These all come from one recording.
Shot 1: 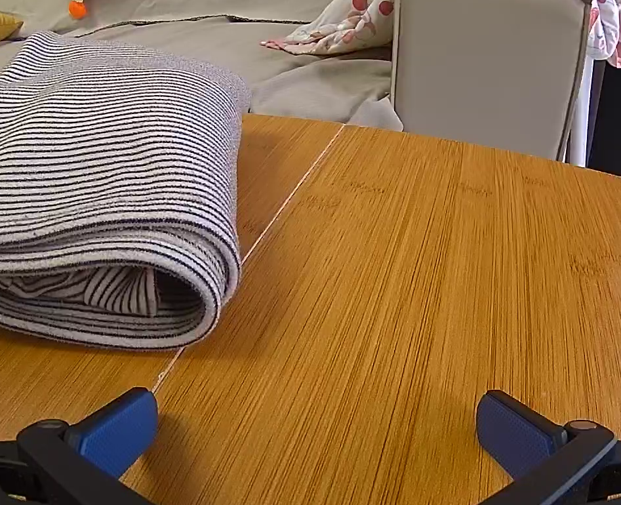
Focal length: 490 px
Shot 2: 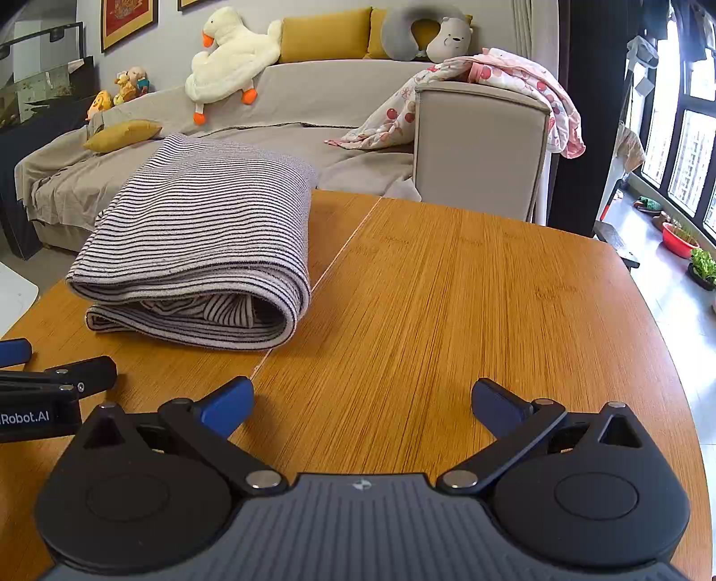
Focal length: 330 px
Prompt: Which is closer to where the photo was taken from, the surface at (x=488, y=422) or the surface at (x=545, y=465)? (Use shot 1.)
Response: the surface at (x=545, y=465)

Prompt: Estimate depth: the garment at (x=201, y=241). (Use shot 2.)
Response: about 16.7 cm

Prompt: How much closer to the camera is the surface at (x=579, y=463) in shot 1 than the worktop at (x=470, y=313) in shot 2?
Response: 13.5 cm

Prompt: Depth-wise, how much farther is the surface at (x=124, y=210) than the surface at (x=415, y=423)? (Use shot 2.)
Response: about 3.2 cm

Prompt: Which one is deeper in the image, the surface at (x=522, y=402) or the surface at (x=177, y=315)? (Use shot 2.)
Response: the surface at (x=177, y=315)

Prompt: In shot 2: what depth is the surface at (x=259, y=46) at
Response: about 108.7 cm

